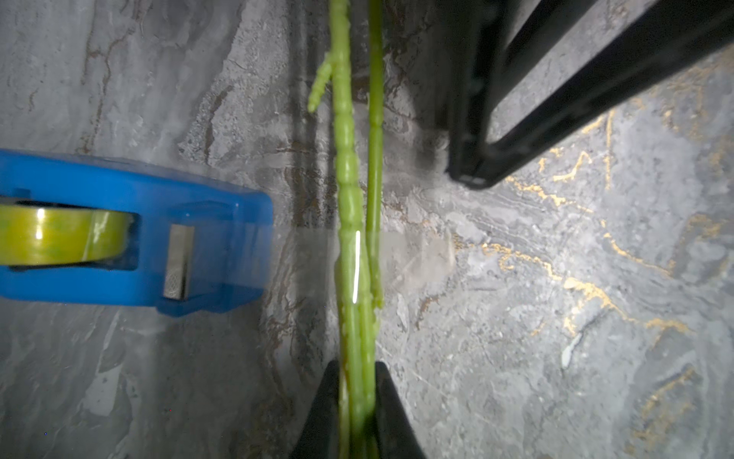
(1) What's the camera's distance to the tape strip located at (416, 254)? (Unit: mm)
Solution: 115 mm
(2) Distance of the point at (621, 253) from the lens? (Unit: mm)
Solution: 102 mm
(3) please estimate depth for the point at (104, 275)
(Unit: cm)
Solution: 9.9 cm
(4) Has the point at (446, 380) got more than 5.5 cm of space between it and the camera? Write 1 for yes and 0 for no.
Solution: 1
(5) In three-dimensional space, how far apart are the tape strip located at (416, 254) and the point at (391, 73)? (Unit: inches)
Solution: 2.9 in
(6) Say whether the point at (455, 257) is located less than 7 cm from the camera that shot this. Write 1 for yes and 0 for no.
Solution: 0
